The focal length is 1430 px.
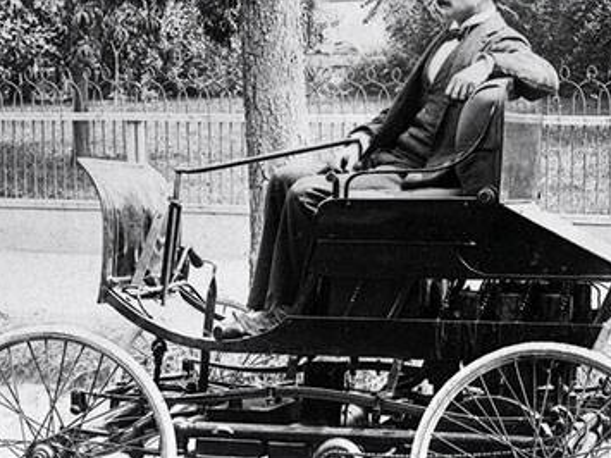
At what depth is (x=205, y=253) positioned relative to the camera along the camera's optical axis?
11.3m

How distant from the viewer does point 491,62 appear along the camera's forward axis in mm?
4297

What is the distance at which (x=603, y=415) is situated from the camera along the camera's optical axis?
4566mm

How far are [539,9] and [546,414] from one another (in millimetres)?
4034

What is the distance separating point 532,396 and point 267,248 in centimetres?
95

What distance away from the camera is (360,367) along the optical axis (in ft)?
15.1

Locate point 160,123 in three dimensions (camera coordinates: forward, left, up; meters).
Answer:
(12.14, 1.23, 0.90)

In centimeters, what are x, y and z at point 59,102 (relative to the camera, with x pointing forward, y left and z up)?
(1303, 224, 115)

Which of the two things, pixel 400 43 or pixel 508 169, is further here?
pixel 400 43

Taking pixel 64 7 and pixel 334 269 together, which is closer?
pixel 334 269

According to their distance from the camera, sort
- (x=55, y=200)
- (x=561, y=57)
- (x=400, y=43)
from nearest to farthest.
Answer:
(x=561, y=57), (x=400, y=43), (x=55, y=200)

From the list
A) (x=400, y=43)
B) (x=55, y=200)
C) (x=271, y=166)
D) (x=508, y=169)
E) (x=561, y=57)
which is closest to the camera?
(x=508, y=169)

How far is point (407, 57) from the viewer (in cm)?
994

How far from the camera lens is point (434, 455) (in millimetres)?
4210

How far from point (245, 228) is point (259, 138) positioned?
4489mm

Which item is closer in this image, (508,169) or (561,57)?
(508,169)

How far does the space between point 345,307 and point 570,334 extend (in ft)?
2.26

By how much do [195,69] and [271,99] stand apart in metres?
6.53

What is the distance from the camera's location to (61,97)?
42.6 feet

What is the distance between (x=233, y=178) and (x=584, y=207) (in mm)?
3159

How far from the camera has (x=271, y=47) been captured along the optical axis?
6.89 metres

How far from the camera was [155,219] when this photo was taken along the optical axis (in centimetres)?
475

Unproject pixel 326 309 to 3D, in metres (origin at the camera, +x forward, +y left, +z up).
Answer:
(4.42, -0.06, -0.25)
